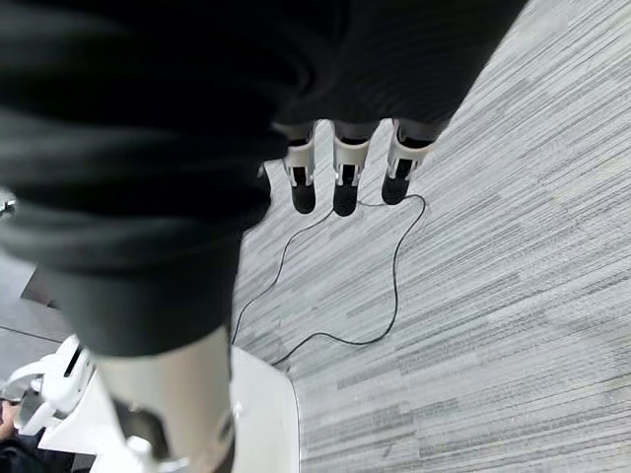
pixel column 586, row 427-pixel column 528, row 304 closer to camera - Pixel column 586, row 427
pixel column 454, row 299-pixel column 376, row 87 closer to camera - Pixel column 376, row 87
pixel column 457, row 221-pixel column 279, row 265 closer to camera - Pixel column 457, row 221
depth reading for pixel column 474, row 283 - 0.760 m
